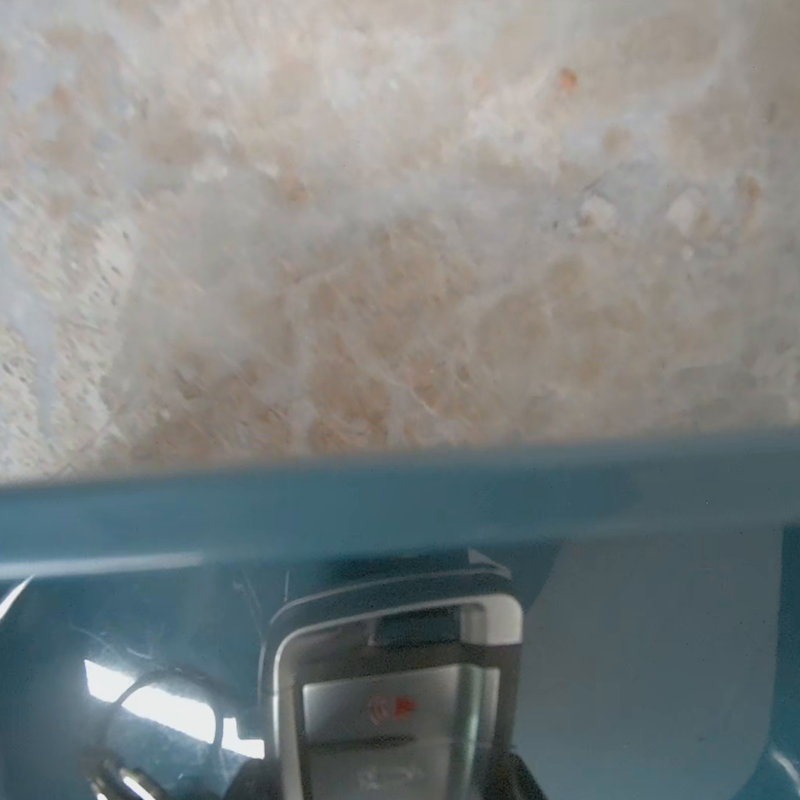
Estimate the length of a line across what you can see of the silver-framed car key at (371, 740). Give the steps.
True size ≈ 3.4 cm
Edges: (271, 740), (509, 740)
Size in pixels = 509 − 271 = 238 px
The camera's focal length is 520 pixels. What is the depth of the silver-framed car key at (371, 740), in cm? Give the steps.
Depth = focal length × true size ÷ size in pixels = 520 × 3.4 ÷ 238 = 7.4 cm
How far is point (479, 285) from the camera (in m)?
0.100
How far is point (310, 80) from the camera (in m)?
0.092
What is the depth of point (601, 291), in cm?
10.1
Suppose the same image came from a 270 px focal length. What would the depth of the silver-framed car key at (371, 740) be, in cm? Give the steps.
Depth = focal length × true size ÷ size in pixels = 270 × 3.4 ÷ 238 = 3.9 cm
